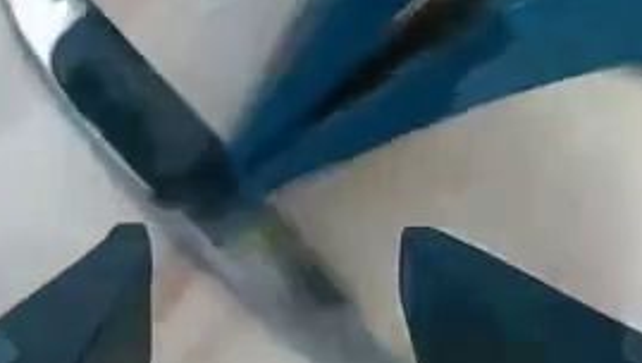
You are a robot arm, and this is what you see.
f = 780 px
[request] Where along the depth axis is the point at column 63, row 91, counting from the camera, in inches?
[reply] 5.3 inches
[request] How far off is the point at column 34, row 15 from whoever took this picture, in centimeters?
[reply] 13.3 centimeters
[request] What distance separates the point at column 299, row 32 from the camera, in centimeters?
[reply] 13.5 centimeters
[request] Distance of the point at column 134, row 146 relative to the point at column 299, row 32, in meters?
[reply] 0.037 meters
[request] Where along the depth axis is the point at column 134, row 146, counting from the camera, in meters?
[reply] 0.141 meters
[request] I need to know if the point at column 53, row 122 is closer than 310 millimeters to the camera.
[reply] yep
